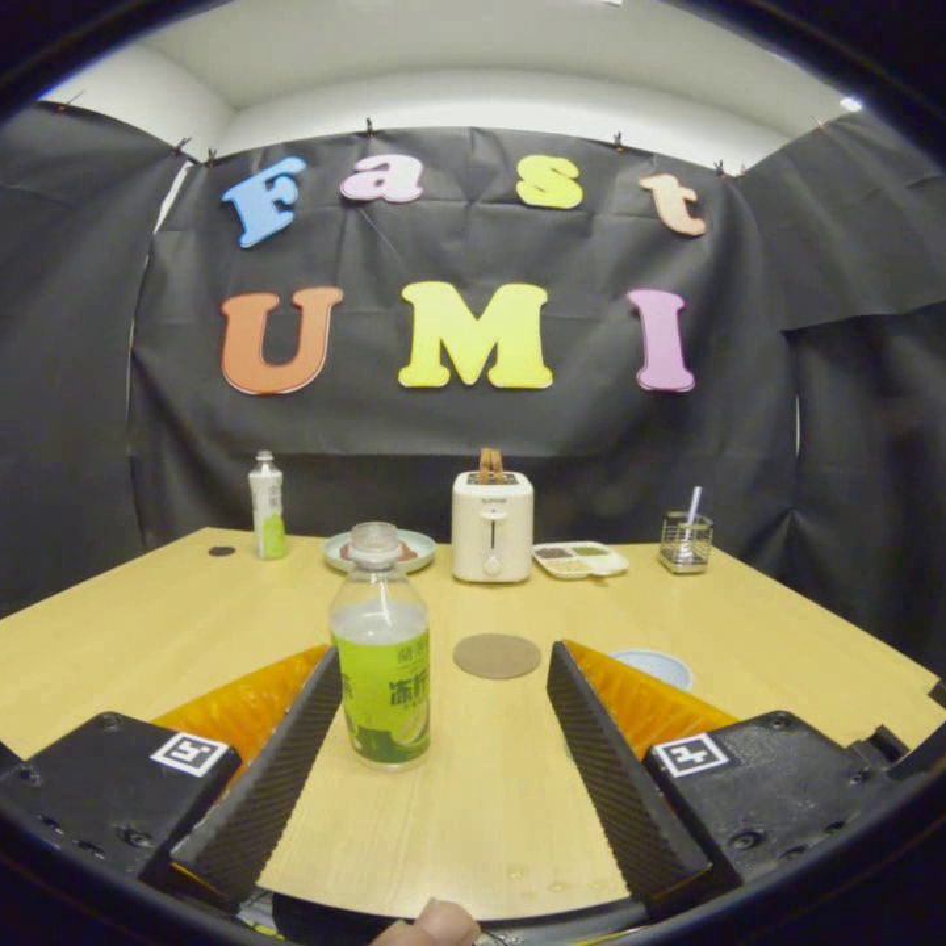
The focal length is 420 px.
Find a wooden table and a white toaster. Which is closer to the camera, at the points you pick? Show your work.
Wooden table: at (126, 630), depth ≈ 35.9 cm
White toaster: at (492, 524), depth ≈ 61.7 cm
Depths: 35.9 < 61.7
Closer: wooden table
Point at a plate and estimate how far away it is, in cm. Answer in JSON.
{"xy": [422, 556], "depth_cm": 69.1}
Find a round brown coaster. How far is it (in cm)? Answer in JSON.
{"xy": [495, 653], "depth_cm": 41.3}
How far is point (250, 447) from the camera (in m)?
0.902
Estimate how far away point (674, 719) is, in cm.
8.4
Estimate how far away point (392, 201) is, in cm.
86.8
